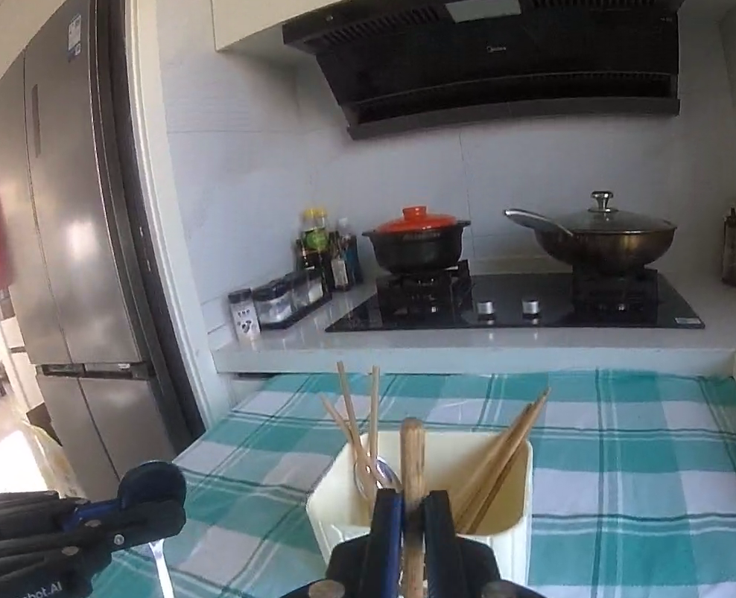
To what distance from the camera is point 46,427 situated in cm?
153.0

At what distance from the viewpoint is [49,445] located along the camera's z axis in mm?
1587

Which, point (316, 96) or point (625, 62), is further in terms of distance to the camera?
point (316, 96)

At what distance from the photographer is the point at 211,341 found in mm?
990

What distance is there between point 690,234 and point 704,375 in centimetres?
61.3

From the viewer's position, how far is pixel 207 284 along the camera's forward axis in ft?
3.257

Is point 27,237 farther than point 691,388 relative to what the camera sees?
Yes

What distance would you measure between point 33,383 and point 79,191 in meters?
1.687

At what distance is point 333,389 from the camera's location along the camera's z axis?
2.625 feet

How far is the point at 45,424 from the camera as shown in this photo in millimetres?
1558

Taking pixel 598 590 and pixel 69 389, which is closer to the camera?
pixel 598 590

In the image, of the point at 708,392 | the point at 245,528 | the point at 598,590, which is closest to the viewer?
the point at 598,590

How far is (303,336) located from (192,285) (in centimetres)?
27.1

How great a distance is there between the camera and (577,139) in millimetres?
1086

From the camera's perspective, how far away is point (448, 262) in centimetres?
103.6

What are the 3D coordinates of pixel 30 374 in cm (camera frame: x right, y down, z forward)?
(-188.7, 31.5, 201.2)

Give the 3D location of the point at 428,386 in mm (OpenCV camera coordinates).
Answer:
(101, 145, 747)

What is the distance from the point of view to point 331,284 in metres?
1.316

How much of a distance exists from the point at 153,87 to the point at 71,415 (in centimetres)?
112.5

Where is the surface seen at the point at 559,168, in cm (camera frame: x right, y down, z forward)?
(50.2, -36.9, 112.9)

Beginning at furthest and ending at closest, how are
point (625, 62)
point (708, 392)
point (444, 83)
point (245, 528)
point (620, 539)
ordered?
point (444, 83) → point (625, 62) → point (708, 392) → point (245, 528) → point (620, 539)

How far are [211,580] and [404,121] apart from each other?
44.43 inches

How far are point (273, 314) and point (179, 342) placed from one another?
9.08 inches
